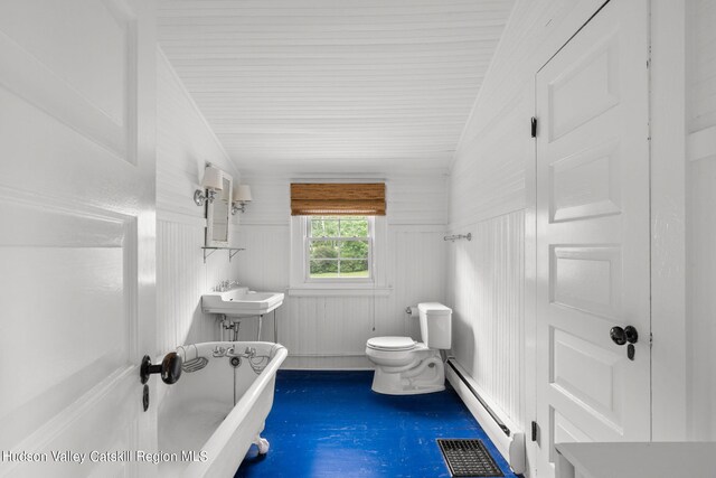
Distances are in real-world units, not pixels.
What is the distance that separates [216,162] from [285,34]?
1.53m

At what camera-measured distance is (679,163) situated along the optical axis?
1078mm

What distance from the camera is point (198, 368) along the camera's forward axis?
279 centimetres

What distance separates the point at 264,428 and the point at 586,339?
2276mm

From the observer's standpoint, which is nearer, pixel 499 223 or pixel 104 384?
pixel 104 384

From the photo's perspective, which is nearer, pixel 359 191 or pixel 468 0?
pixel 468 0

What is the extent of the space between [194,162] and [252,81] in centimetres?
79

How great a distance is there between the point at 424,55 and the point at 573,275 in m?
1.74

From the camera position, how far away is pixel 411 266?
171 inches

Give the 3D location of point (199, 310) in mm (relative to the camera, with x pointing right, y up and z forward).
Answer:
(-1274, -576, 3354)

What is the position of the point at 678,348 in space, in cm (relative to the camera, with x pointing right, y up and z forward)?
(83, -28, 108)

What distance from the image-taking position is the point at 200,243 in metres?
3.38

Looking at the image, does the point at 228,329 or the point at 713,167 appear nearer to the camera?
the point at 713,167

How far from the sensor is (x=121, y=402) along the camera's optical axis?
91 cm

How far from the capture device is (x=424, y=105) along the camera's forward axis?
10.5ft

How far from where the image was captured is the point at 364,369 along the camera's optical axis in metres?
4.28

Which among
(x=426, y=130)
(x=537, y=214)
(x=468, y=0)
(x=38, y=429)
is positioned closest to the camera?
(x=38, y=429)

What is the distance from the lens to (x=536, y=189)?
1.94 meters

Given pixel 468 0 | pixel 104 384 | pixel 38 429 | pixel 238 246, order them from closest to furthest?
pixel 38 429 < pixel 104 384 < pixel 468 0 < pixel 238 246

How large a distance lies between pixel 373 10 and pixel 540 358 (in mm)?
2062

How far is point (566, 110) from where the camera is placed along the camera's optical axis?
66.3 inches

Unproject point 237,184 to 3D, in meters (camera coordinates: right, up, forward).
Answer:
(-1.23, 0.56, 4.25)

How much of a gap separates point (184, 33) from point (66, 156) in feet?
7.10
